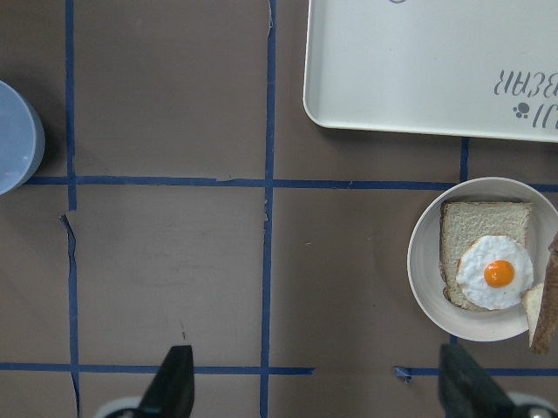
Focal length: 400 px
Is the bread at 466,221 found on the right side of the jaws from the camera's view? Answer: Yes
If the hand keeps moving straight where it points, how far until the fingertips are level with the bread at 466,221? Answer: Projected onto the approach axis, the distance from the fingertips to the bread at 466,221 comes to 32.5 cm.
